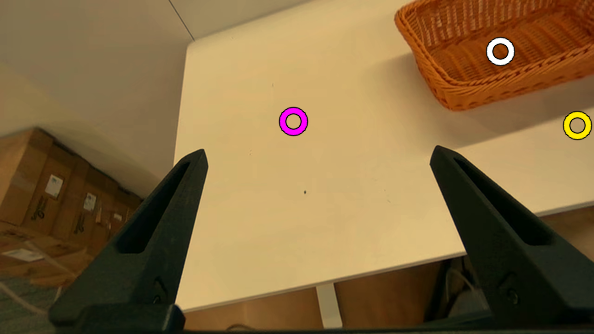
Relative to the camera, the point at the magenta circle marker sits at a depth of 49 centimeters.
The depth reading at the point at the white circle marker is 45 centimeters.
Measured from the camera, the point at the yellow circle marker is 38 centimeters away.
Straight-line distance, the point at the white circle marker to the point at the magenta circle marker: 34 centimeters.
